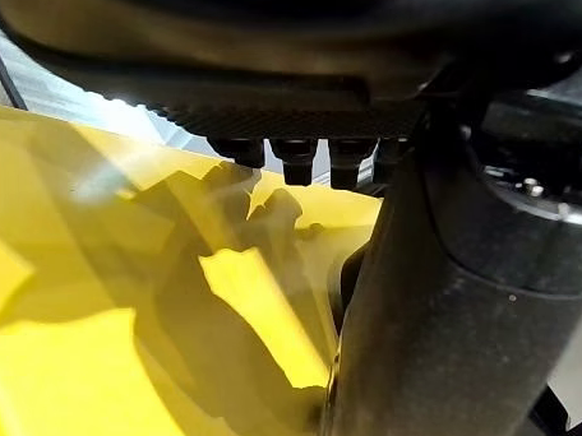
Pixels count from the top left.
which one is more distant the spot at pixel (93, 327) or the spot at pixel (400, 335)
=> the spot at pixel (93, 327)
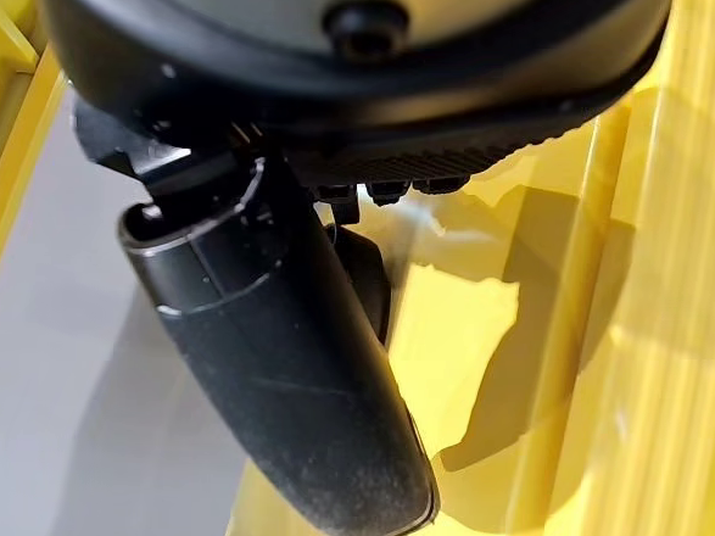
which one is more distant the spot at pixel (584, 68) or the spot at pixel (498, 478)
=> the spot at pixel (498, 478)
